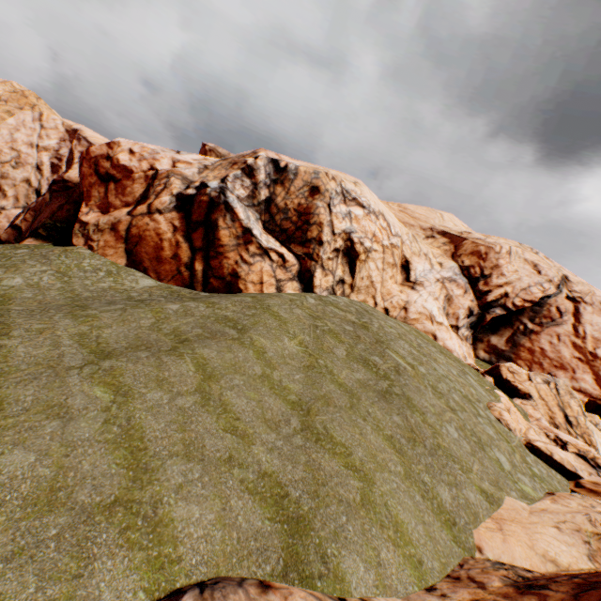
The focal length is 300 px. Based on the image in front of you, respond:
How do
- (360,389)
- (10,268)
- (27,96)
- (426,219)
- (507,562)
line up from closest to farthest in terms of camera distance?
(507,562) < (360,389) < (10,268) < (426,219) < (27,96)

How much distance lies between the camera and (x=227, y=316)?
58.6 feet

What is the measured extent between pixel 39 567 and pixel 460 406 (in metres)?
18.6

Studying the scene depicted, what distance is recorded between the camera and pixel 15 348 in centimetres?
1153

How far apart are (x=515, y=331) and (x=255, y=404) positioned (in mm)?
37973

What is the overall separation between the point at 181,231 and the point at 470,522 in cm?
2549

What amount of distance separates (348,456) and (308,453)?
152 centimetres

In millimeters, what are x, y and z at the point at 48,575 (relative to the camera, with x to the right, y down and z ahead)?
(-4572, 4981, 5449)

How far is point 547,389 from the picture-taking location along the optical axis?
1021 inches

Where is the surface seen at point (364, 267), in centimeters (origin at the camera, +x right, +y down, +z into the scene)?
(600, -311, 2803)

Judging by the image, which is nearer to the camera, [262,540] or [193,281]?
[262,540]

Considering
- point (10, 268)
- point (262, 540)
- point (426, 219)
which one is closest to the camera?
point (262, 540)

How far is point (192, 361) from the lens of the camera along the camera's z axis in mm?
12789

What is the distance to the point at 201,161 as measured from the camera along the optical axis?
29547mm

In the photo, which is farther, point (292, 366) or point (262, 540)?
point (292, 366)

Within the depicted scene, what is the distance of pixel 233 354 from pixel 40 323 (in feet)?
28.9

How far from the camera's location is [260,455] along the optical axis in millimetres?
9648

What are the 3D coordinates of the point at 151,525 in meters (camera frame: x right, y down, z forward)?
(-3.36, 5.08, 6.79)

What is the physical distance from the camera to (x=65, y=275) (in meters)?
21.8

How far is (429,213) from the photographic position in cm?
4678

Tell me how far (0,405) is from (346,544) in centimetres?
1042

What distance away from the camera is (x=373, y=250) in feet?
92.3
